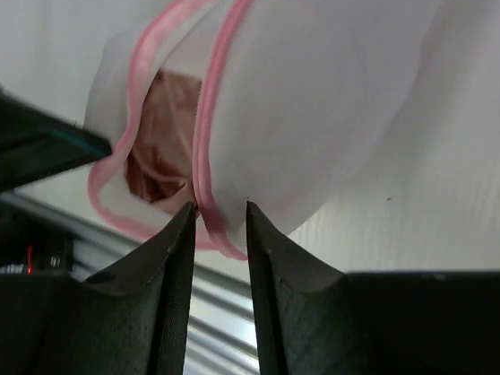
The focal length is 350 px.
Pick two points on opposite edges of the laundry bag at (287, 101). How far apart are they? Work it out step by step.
True size: about 21.0 cm
Edges: (88, 101), (402, 101)
Apparent size = 402 - 88 = 314 px
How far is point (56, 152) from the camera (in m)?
0.207
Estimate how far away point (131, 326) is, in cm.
5.1
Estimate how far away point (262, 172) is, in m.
0.162
